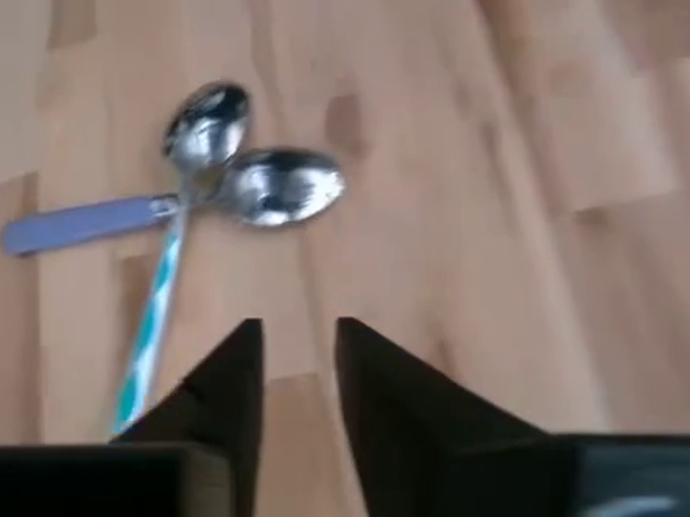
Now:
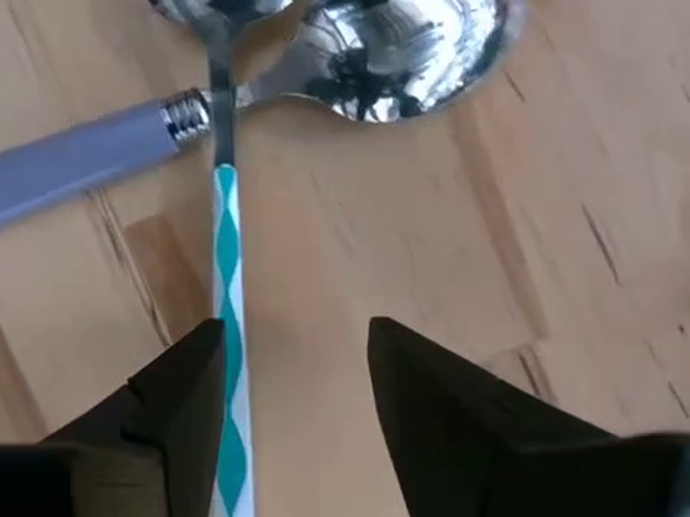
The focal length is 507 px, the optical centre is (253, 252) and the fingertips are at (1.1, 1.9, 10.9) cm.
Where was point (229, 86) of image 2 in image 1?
[190, 195]
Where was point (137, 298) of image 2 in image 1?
[115, 297]
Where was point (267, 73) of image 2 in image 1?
[208, 191]
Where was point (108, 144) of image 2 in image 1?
[125, 211]
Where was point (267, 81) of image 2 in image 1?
[207, 195]
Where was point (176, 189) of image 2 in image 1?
[153, 244]
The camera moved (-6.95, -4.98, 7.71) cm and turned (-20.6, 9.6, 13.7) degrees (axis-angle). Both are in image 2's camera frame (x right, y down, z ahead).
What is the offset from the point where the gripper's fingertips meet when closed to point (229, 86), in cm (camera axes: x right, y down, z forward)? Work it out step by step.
Same point in image 1: (190, 195)
Lens distortion: small
With the camera's turn undone = (190, 195) rotated by (20.6, -9.6, -13.7) degrees = (51, 20)
Parallax in x = 51 - 229 = -178 px
Pixels from centre = 51 - 253 = -202 px
Depth = (focal length × move right - pixels from centre × move ahead) / parallax = (507 × (-6.95) - (-202) × 7.71) / (-178) = (-3523.65 - (-1557.42)) / (-178) = -1966.23 / (-178) = 11.0 cm
Right of the camera = (x - centre x) × depth / focal length = (229 - 253) × 11.0 / 507 = -0.5 cm
Down from the camera = (y - centre y) × depth / focal length = (86 - 252) × 11.0 / 507 = -3.6 cm
Offset = (right, down, depth) - fingertips = (-0.5, -3.6, 11.0) - (1.1, 1.9, 10.9) = (-1.6, -5.5, 0.1) cm
Between the fingers? no
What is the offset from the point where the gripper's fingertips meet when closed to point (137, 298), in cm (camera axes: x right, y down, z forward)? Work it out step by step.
Same point in image 1: (115, 297)
Lens distortion: small
With the camera's turn undone = (115, 297) rotated by (20.6, -9.6, -13.7) degrees = (8, 155)
Parallax in y = 155 - 298 = -143 px
Pixels from centre = 155 - 252 = -97 px
Depth = (focal length × move down - pixels from centre × move ahead) / parallax = (507 × (-4.98) - (-97) × 7.71) / (-143) = (-2524.86 - (-747.87)) / (-143) = -1776.99 / (-143) = 12.4 cm
Right of the camera = (x - centre x) × depth / focal length = (137 - 253) × 12.4 / 507 = -2.8 cm
Down from the camera = (y - centre y) × depth / focal length = (298 - 252) × 12.4 / 507 = 1.1 cm
Offset = (right, down, depth) - fingertips = (-2.8, 1.1, 12.4) - (1.1, 1.9, 10.9) = (-3.9, -0.8, 1.5) cm
Between the fingers? no
